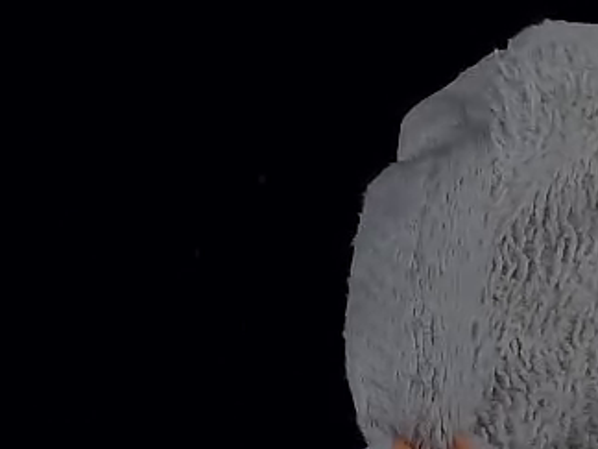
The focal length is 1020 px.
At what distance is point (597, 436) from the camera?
0.476ft

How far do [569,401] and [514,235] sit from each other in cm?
2.6

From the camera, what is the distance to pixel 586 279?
5.86 inches

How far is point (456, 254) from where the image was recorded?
14.7cm

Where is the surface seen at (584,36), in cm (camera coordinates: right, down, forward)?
(4.4, -3.0, 15.3)

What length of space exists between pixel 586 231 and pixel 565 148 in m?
0.013

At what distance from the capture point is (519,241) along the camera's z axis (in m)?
0.148

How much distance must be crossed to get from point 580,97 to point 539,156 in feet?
0.039

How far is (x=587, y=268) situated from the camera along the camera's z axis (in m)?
0.149

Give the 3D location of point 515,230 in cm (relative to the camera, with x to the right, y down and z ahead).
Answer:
(3.2, 0.1, 14.8)

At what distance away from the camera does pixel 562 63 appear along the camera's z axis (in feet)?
0.501

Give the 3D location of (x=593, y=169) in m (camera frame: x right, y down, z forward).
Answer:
(0.045, -0.009, 0.151)

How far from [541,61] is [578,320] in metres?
0.040

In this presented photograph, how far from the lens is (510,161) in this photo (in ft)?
0.492

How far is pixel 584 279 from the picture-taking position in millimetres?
149

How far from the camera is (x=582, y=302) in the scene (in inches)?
5.83
